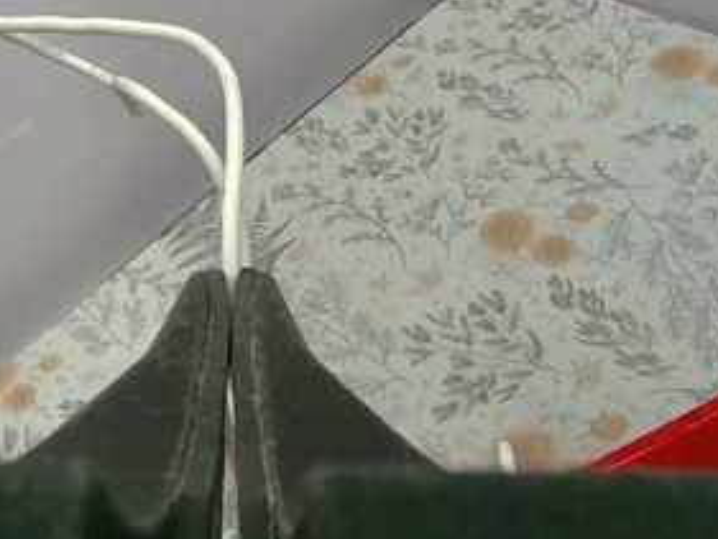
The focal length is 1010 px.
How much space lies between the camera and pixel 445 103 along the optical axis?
86.1cm

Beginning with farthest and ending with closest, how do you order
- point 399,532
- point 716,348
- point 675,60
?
point 675,60 → point 716,348 → point 399,532

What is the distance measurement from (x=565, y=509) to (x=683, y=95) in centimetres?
80.1

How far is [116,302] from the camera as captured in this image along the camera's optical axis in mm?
835

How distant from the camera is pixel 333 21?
95.2 cm

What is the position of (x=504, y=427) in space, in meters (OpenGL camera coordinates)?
(0.090, -0.098, -0.660)

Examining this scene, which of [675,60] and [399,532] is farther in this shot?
[675,60]

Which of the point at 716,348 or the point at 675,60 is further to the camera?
the point at 675,60

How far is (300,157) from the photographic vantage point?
87.5 cm

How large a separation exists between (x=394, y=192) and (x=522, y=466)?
0.260m

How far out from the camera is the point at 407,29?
96.4 centimetres

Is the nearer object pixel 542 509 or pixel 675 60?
pixel 542 509

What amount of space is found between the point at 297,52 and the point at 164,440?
34.81 inches

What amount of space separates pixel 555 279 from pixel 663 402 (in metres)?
0.117

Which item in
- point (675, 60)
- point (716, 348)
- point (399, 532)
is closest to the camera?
point (399, 532)

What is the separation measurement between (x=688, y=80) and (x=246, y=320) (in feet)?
2.425

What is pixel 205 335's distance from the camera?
0.114 meters

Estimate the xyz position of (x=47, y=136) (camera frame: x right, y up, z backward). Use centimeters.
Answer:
(-25.8, 11.0, -80.5)

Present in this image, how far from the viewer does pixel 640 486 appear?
36 millimetres

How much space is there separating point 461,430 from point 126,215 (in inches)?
15.37

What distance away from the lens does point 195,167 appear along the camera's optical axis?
3.035 ft

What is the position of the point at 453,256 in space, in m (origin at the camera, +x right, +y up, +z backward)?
(0.068, 0.011, -0.757)

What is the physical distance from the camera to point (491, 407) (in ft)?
2.201
